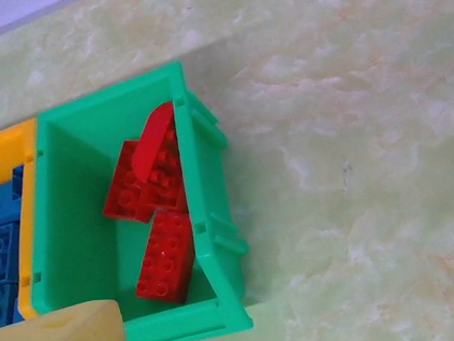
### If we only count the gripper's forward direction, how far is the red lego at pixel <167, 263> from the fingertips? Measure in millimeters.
For the fingertips to be even with the red lego at pixel <167, 263>, the arm must advance 170 mm.

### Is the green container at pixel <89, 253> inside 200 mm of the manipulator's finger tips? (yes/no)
No.

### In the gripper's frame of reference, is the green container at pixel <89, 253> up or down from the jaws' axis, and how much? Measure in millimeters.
The up/down offset of the green container at pixel <89, 253> from the tool axis, in the gripper frame, is 123 mm down.

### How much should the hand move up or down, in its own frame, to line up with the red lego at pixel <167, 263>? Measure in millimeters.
The up/down move of the end effector in its own frame that lines it up with the red lego at pixel <167, 263> is 127 mm down.

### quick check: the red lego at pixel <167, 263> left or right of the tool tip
The lateral correction needed for the red lego at pixel <167, 263> is to the left.

